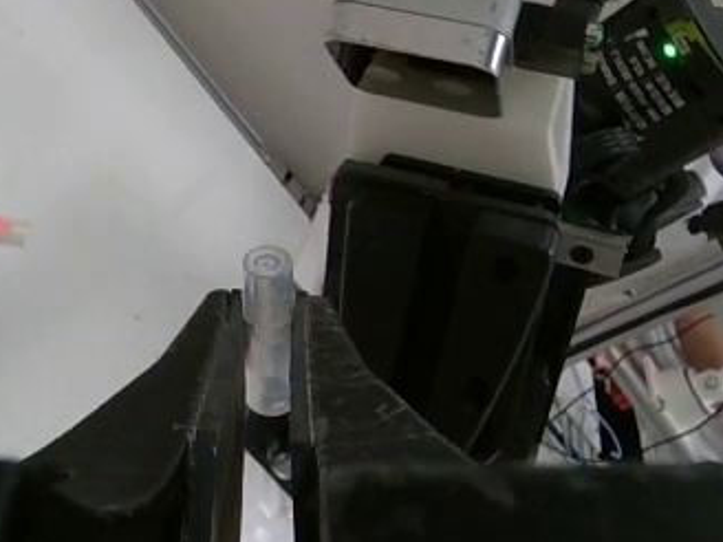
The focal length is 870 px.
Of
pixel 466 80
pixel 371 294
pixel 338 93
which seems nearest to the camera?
pixel 466 80

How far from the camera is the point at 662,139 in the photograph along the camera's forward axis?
0.894ft

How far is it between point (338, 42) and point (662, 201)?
8.25 inches

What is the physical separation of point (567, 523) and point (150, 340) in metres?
0.591

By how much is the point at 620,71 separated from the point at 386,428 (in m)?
0.209

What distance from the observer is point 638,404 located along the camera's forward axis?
1476 mm

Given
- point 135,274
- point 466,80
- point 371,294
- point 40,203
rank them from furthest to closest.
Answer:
point 135,274 > point 40,203 > point 371,294 > point 466,80

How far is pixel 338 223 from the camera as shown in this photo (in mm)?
229

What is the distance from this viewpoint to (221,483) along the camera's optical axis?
3.40 inches

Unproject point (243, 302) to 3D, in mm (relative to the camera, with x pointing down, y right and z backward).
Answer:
(5, -19, -138)

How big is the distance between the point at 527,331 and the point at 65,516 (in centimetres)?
18.7

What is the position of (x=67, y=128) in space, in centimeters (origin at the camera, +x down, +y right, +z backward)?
(-10.6, -22.0, -62.7)

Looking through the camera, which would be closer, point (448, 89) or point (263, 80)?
point (448, 89)

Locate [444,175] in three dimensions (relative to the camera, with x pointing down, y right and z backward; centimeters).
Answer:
(-2.6, 2.2, -23.2)

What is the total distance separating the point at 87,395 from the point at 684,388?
1163 millimetres

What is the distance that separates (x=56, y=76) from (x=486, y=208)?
20.48 inches

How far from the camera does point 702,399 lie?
1.430 m

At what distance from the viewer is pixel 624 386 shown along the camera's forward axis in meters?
1.486

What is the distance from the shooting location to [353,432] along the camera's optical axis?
0.086m

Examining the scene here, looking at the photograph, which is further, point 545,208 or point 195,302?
point 195,302

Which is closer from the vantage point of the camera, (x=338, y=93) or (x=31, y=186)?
(x=31, y=186)

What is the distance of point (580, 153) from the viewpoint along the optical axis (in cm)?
27.8

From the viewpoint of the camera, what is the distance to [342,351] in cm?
11.2
